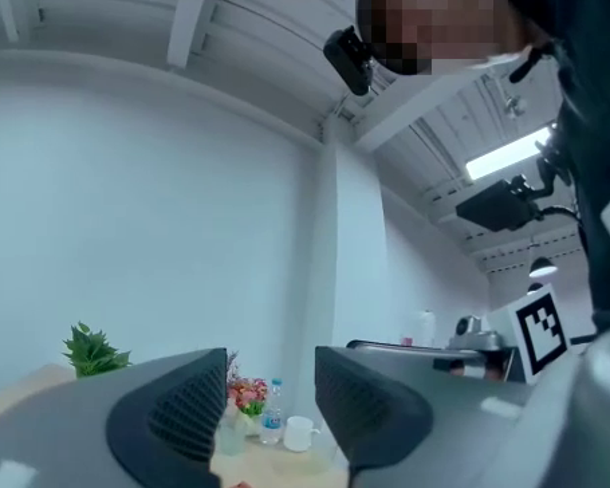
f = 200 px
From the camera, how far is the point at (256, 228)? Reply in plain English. Roughly 1.18 m.
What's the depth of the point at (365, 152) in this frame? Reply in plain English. The point at (365, 152) sits about 1.74 m away.
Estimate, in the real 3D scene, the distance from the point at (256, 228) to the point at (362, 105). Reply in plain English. It comes to 1.45 m.
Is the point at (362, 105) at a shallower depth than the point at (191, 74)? no
